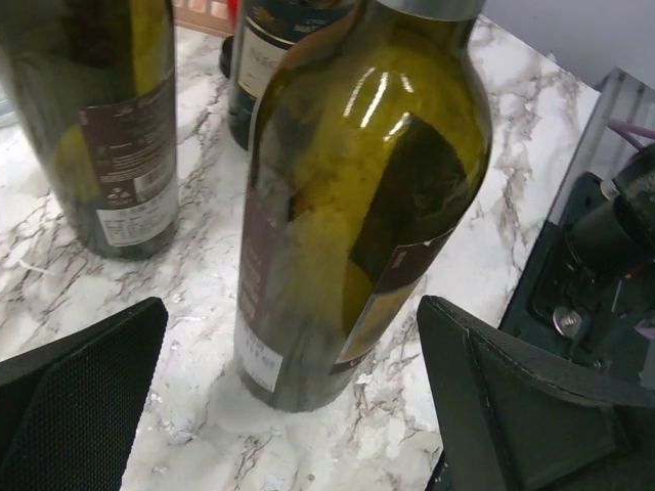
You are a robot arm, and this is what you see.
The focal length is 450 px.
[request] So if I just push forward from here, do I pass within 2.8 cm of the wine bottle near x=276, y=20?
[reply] Yes
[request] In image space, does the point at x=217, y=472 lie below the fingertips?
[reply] Yes
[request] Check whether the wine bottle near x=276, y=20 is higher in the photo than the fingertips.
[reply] Yes
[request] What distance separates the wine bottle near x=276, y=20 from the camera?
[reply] 26.5 cm
